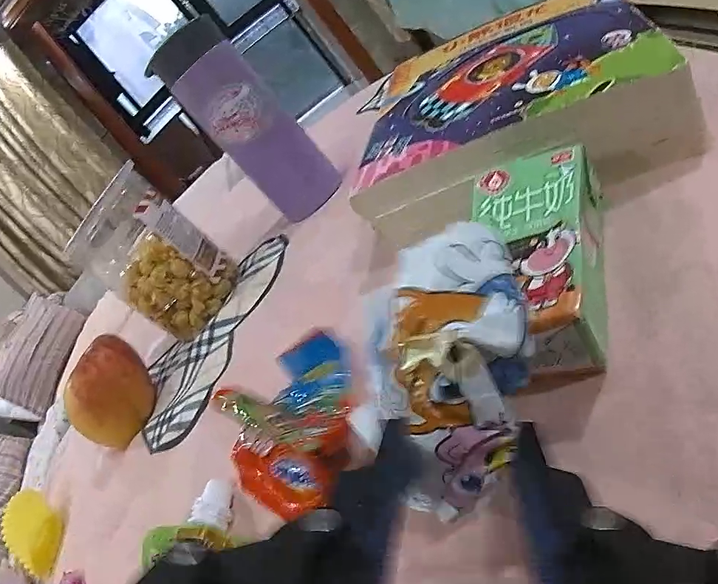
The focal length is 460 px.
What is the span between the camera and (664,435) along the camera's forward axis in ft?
0.328

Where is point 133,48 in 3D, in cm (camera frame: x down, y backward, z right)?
(-200.1, -308.3, -199.5)

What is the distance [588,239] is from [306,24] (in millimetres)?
3906

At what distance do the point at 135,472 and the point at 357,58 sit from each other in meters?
2.549

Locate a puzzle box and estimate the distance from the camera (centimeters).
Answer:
[519,104], 18.7 centimeters

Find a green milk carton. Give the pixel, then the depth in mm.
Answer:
(549, 259), 132 mm

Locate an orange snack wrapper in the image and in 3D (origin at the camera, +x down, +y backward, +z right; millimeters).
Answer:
(290, 458), at (57, -150, -25)

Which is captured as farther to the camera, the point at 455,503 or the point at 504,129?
the point at 504,129

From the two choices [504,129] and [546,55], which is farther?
[546,55]

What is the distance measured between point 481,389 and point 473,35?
11.56 inches

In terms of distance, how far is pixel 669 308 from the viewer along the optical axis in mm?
123

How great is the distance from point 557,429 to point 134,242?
355 mm

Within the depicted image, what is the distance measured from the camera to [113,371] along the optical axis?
0.327 metres

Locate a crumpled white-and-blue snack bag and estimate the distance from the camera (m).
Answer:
(454, 357), 0.093 m

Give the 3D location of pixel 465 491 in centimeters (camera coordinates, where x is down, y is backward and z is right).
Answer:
(4.9, -10.1, 2.4)

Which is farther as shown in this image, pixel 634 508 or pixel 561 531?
pixel 634 508

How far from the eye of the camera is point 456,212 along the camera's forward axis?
0.214m

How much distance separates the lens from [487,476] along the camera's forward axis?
10.0cm

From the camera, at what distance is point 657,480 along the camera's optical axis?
0.308ft

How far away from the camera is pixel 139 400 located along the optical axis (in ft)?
1.116

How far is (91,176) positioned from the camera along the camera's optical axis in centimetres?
219.0
